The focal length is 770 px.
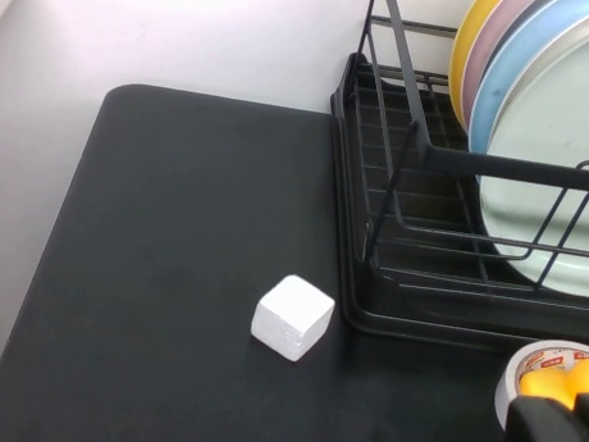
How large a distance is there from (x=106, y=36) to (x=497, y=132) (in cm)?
38.5

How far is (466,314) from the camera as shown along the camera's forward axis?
49.3 cm

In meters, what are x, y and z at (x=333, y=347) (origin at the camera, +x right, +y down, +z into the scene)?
(0.024, 0.078, 0.472)

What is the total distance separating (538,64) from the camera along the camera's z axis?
490 millimetres

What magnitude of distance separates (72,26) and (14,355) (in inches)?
15.17

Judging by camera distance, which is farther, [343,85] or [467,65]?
[343,85]

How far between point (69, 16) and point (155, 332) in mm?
374

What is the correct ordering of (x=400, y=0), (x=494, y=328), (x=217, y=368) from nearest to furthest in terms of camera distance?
(x=217, y=368), (x=494, y=328), (x=400, y=0)

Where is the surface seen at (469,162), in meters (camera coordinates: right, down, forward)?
(0.091, -0.030, 0.408)

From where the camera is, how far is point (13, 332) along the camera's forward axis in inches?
17.30

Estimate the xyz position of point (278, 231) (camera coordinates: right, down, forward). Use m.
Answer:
(-0.012, 0.007, 0.560)

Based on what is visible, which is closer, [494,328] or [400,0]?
[494,328]

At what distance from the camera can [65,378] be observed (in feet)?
1.377

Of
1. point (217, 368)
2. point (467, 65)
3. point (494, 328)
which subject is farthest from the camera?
point (467, 65)

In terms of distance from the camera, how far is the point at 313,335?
1.500 ft

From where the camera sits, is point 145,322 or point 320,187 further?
point 320,187

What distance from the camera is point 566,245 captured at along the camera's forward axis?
0.545 meters

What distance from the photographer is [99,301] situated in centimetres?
47.2

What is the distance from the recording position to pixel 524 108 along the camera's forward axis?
0.514m

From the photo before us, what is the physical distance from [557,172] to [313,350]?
17.2cm

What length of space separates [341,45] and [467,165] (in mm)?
347

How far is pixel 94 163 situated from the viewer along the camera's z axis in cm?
59.2

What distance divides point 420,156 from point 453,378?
144mm
